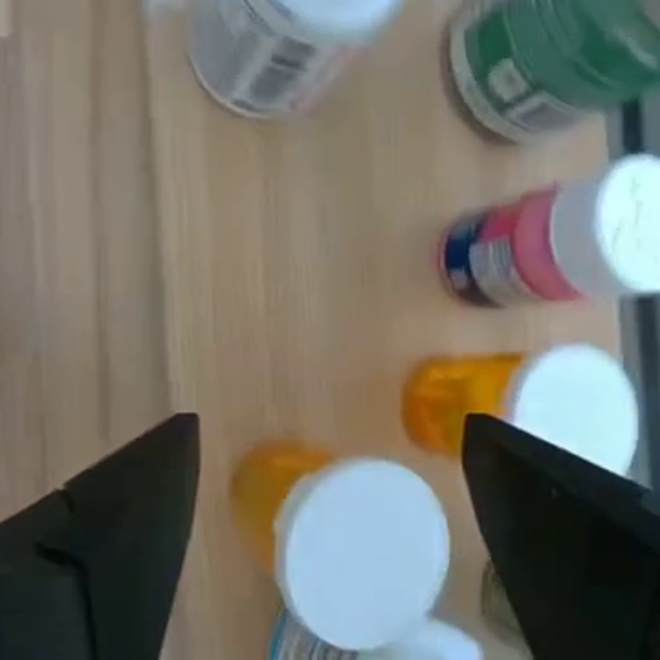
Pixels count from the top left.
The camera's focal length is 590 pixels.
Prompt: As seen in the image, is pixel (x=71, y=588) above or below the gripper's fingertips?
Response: Below.

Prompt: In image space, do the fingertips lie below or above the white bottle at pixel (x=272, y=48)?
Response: Below.

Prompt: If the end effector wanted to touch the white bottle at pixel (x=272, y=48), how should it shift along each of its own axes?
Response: 1.3 centimeters left, 7.2 centimeters up and 8.3 centimeters forward.

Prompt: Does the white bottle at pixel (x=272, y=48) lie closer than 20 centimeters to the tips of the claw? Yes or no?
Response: Yes.

